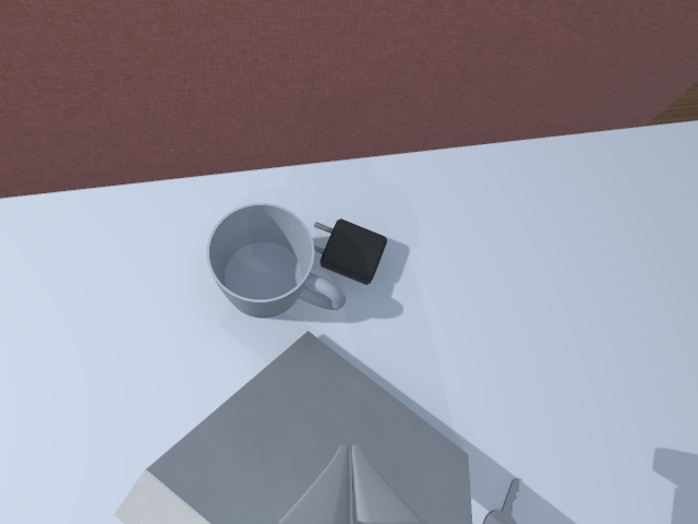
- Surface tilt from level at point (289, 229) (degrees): 86
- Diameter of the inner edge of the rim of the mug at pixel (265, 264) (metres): 0.067
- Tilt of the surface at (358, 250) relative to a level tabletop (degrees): 0
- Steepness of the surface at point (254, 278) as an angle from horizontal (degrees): 0
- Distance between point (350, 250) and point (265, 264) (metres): 0.067
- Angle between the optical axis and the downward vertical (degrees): 21
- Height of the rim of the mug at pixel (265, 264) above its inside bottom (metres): 0.057
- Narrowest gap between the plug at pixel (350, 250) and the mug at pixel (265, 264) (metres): 0.008
